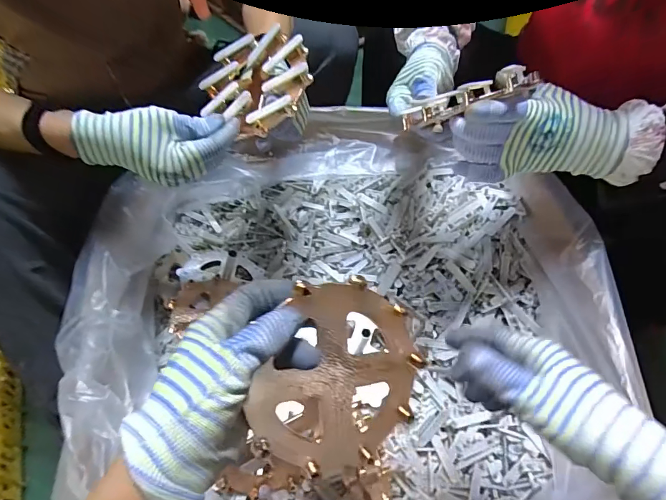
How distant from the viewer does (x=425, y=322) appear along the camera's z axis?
56.5cm

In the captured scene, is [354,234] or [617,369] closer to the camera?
[617,369]

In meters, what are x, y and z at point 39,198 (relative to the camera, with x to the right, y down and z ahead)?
(-0.362, -0.064, 0.497)

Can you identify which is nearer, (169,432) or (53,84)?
(169,432)

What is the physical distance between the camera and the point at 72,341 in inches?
17.01

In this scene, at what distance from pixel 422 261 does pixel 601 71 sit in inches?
13.10

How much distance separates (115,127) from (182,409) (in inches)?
13.24

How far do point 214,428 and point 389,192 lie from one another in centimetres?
52.4

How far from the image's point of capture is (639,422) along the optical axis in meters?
0.244

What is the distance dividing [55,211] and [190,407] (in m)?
0.456

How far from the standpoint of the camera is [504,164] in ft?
1.349

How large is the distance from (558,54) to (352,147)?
32.1 cm

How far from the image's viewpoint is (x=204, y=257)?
0.651 metres

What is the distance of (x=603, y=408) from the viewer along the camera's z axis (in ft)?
0.831

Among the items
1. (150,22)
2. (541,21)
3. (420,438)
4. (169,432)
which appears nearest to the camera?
(169,432)

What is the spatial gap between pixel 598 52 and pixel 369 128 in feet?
1.065

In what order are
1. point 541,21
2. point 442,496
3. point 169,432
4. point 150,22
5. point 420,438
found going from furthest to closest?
point 150,22
point 541,21
point 420,438
point 442,496
point 169,432

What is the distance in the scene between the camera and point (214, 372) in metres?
0.211

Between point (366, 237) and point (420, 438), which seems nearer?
point (420, 438)

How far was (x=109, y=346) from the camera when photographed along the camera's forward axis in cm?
41.1

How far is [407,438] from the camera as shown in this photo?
483 millimetres

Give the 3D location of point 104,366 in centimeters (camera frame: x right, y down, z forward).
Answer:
(-22.7, 11.6, 40.0)

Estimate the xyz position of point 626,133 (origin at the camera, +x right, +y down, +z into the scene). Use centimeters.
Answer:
(28.2, -11.2, 38.7)
